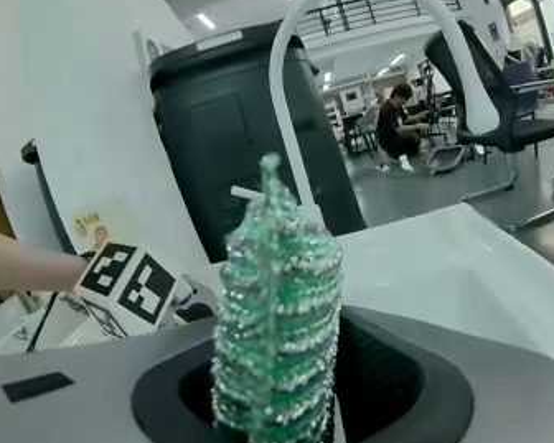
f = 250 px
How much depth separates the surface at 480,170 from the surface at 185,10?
The surface at 185,10 is more remote from the camera than the surface at 480,170 by 2.80 metres.

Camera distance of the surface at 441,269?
The surface at 441,269 appears at a camera distance of 0.27 metres.

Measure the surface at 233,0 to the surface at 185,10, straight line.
The segment joining the surface at 233,0 and the surface at 185,10 has a length of 1.10 metres.

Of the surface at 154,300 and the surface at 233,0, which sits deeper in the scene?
Depth comparison of the surface at 154,300 and the surface at 233,0: the farther is the surface at 233,0.

